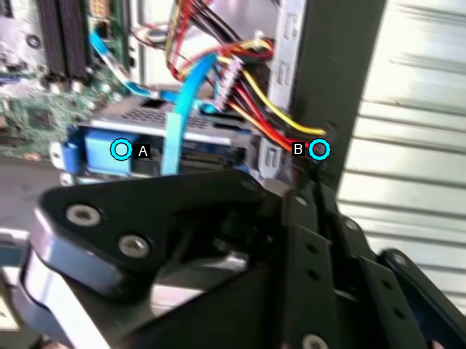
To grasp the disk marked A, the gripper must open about 3 centimetres.
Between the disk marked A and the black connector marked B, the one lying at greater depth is the disk.
